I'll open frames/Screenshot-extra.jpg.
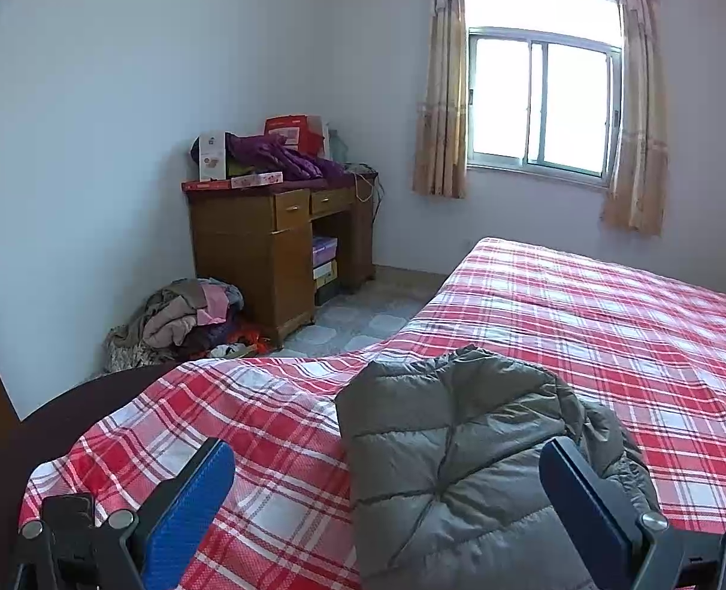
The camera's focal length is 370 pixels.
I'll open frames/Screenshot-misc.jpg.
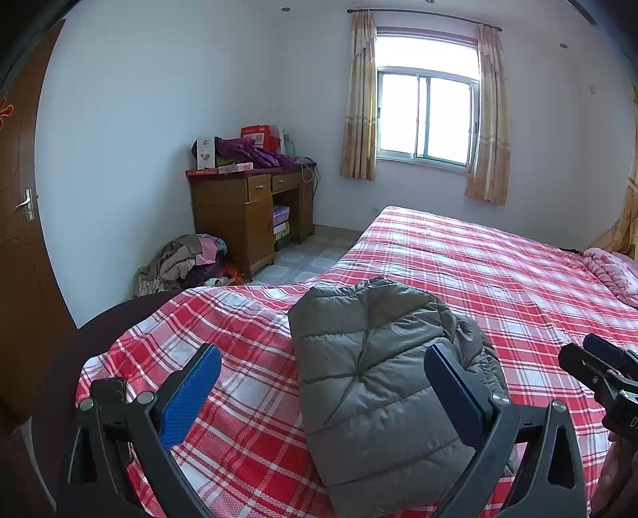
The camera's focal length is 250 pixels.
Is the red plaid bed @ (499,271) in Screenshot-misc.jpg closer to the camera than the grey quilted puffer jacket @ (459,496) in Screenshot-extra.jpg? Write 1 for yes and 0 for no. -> 0
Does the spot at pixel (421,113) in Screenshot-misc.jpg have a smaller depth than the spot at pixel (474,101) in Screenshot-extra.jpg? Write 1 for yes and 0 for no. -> 1
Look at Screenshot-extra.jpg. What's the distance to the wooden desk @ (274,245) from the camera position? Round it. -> 5 feet
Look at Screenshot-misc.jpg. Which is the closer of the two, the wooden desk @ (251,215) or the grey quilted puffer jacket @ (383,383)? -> the grey quilted puffer jacket
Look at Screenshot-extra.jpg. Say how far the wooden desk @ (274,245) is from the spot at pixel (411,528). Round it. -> 5 feet
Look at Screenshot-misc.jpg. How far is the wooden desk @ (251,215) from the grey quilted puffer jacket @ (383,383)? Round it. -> 5 feet
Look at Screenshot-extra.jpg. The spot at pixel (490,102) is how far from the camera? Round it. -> 7 feet
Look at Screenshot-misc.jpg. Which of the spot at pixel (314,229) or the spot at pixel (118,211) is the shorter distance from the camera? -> the spot at pixel (118,211)
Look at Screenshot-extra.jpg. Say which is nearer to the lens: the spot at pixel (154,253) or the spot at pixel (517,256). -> the spot at pixel (517,256)
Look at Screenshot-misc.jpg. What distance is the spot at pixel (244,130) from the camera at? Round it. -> 7 feet
